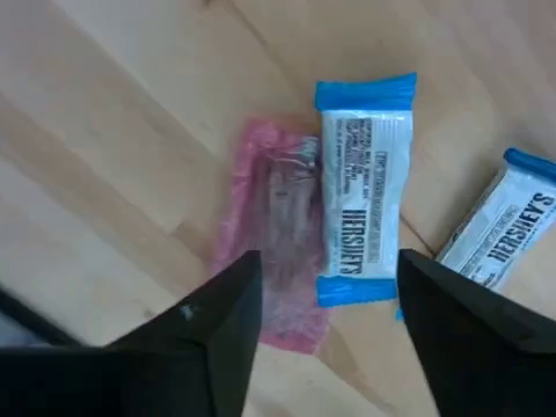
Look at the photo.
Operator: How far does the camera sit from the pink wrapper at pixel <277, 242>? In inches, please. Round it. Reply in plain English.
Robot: 6 in from the camera.
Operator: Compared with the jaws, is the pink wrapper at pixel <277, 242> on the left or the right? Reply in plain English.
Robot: Looks like left.
